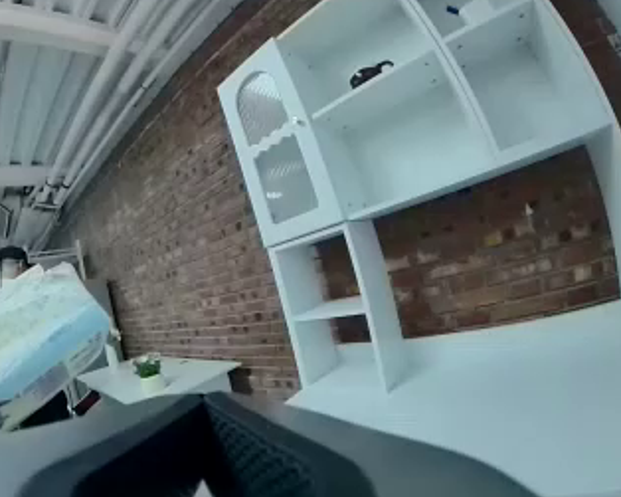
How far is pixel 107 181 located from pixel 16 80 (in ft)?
3.809

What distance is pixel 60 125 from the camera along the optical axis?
1935 mm

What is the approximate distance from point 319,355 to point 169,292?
49.72 inches

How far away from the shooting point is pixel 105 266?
7.829ft

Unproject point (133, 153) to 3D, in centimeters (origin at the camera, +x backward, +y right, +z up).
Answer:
(-195.6, -131.9, 75.7)

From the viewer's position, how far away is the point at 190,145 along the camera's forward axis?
1.625 metres

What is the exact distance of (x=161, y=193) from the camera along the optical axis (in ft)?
5.938

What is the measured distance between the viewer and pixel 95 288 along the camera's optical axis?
2.205 meters

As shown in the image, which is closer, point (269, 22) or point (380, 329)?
point (380, 329)

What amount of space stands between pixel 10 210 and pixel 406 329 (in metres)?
4.121

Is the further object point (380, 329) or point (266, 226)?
point (266, 226)

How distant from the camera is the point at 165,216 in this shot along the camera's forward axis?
1.814m

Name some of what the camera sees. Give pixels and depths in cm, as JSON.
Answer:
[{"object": "pack", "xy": [22, 345], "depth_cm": 12.3}]

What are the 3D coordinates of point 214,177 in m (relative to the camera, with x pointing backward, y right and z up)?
(-1.550, -0.507, 0.396)

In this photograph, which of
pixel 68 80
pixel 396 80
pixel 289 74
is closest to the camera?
pixel 396 80

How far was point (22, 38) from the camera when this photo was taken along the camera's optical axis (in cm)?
92.0

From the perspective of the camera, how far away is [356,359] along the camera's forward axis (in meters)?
1.157

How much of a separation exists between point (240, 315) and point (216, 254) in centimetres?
36.7
